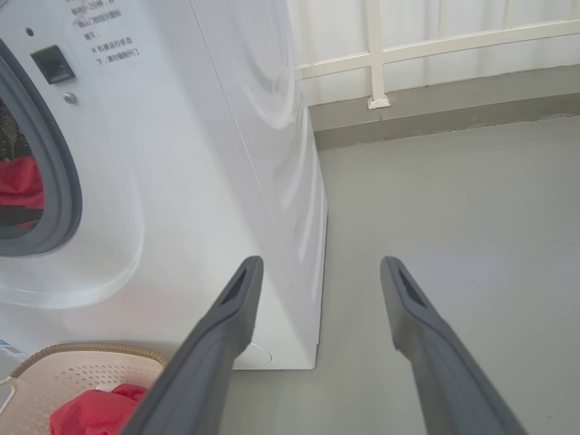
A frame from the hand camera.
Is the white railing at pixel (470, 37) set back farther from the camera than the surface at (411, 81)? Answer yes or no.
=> No
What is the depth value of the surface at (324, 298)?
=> About 51.3 cm.
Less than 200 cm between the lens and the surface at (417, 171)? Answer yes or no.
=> Yes
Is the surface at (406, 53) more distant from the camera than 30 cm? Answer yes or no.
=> Yes
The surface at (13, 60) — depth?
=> Approximately 19.5 cm.
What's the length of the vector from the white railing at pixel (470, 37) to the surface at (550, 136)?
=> About 34.2 cm.
